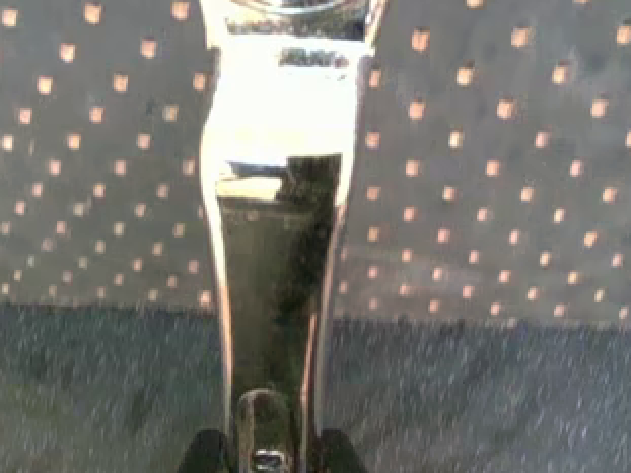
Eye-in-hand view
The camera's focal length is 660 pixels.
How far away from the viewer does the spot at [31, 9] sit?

18.2 cm

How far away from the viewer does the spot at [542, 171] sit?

22.3 cm

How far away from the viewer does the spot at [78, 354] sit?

31.4 cm

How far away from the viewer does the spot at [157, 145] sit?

22.6 cm

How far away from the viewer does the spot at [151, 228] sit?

26.8 cm

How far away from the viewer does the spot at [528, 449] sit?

27.7 cm

